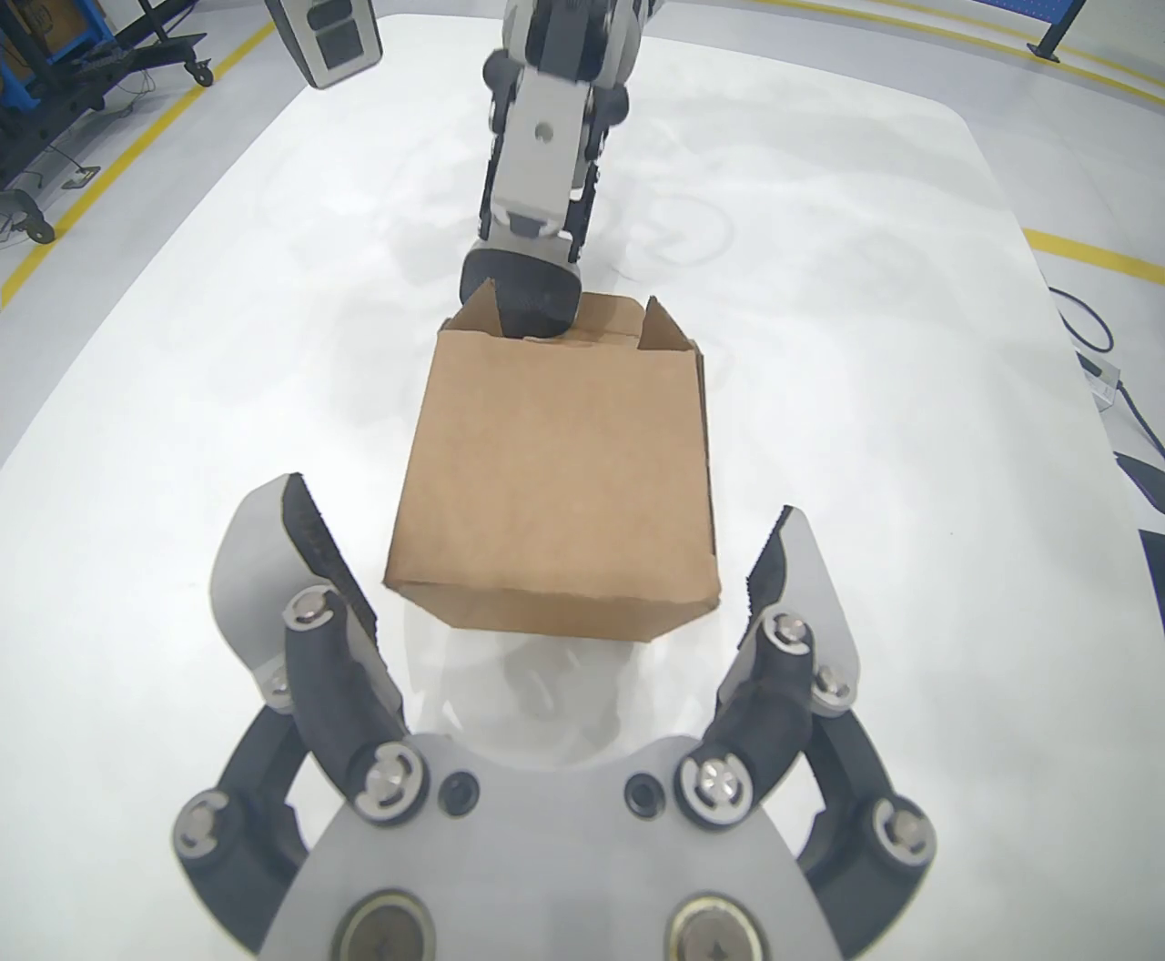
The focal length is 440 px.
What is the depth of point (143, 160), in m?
1.388
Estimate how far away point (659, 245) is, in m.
0.271
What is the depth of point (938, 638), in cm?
17.8
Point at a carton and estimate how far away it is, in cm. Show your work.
Position in the image: (556, 472)
Endpoints: (410, 452), (709, 475)
Apparent span = sqrt((709 - 410)^2 + (475 - 452)^2) = 300 px
True span ≈ 7.9 cm
Distance from the camera = focal length * true span / apparent span = 440 * 7.9 / 300 = 11.6 cm
